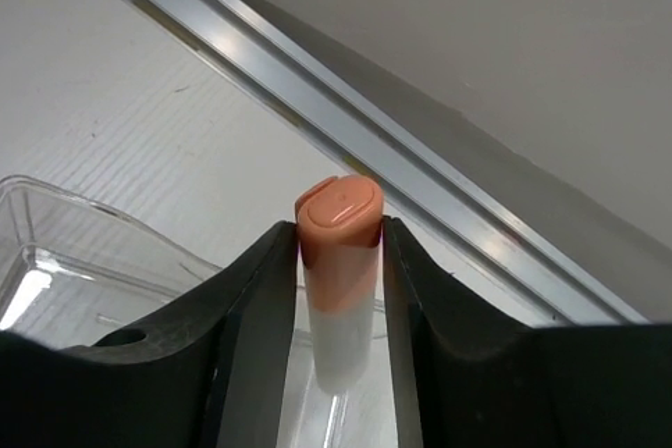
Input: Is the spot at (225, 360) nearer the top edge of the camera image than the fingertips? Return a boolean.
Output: False.
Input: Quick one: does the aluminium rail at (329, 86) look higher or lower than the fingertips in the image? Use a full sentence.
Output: The aluminium rail at (329, 86) is higher in the image.
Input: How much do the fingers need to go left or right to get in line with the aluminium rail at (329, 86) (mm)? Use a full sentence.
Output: Compared with the fingertips, the aluminium rail at (329, 86) sits off to the side by 12 mm to the left.
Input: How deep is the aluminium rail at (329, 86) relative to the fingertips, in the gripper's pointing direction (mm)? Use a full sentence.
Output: The axial distance from the jaws to the aluminium rail at (329, 86) is 172 mm.
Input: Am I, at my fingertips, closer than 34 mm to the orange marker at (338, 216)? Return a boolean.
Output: True
